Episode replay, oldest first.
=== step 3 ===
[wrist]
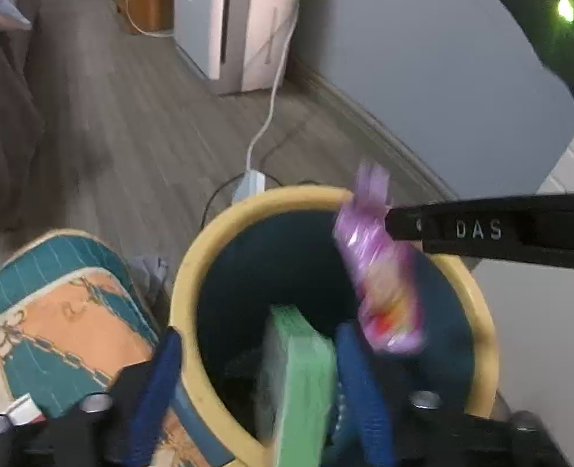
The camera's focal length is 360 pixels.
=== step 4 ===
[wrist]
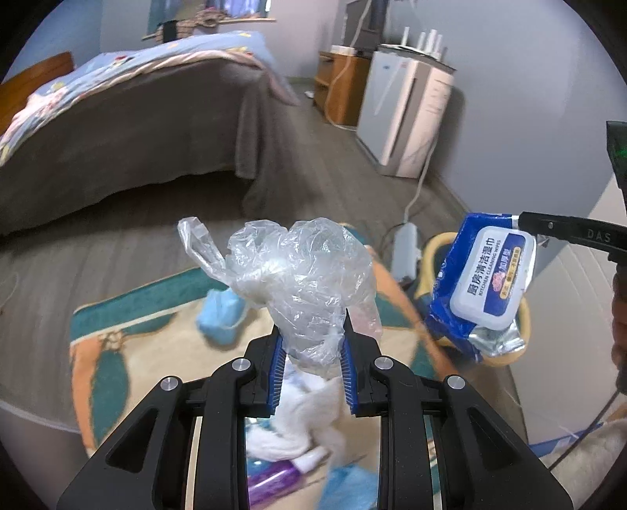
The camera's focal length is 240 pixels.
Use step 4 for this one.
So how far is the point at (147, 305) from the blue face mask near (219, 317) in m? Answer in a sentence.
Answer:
distance from the point at (147, 305) to the blue face mask near (219, 317) is roughly 0.120 m
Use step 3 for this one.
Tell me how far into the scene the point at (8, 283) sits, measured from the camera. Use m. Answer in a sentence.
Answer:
The range from the camera to the point at (8, 283) is 0.230 m.
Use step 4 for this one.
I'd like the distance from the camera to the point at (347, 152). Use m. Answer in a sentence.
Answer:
Relative to the camera, the point at (347, 152) sits at a depth of 1.155 m.
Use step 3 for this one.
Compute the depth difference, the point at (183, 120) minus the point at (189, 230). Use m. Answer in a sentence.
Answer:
Subtracting the depth of the point at (189, 230) from that of the point at (183, 120) gives 0.218 m.
